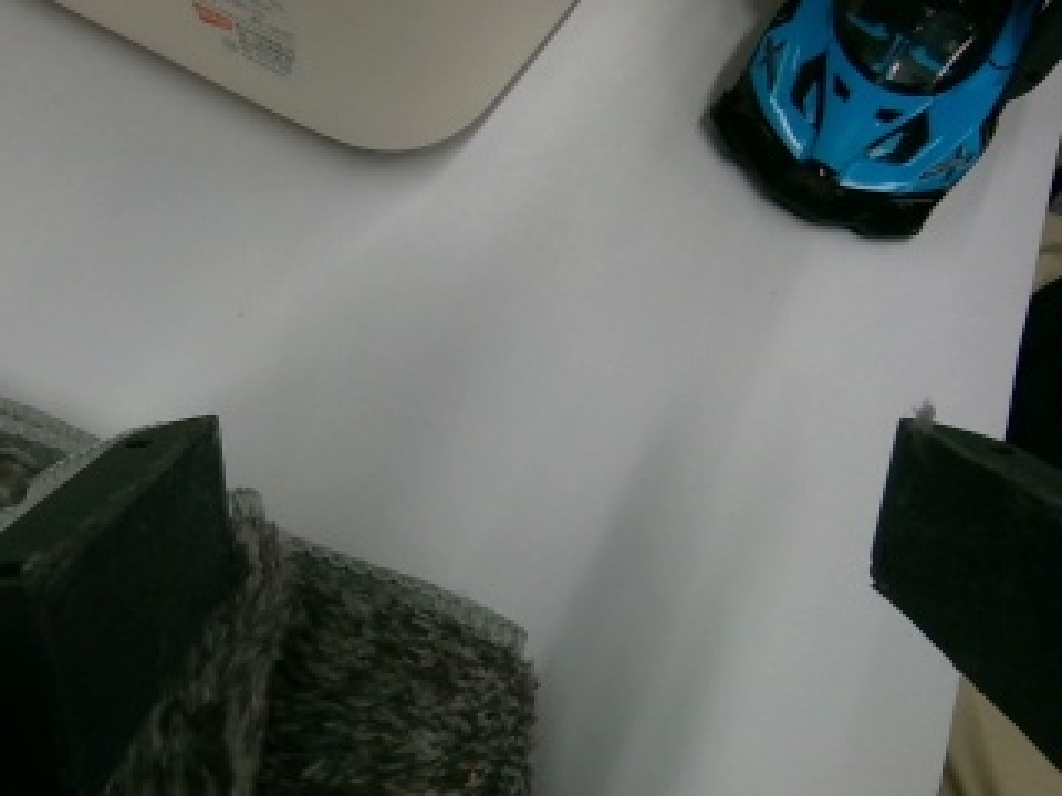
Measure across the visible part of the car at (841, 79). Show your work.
Real span: about 6.6 cm
Edge pixels: (757, 48), (991, 134)
Span in the image = sqrt((991 - 757)^2 + (134 - 48)^2) = 249 px
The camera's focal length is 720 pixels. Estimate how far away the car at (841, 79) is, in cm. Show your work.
Depth = focal length * real span / span in the image = 720 * 6.6 / 249 = 19.1 cm
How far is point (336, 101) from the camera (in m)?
0.179
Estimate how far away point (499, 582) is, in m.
0.155
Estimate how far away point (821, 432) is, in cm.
17.5
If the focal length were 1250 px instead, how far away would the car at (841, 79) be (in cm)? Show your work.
Depth = focal length * real span / span in the image = 1250 * 6.6 / 249 = 33.1 cm
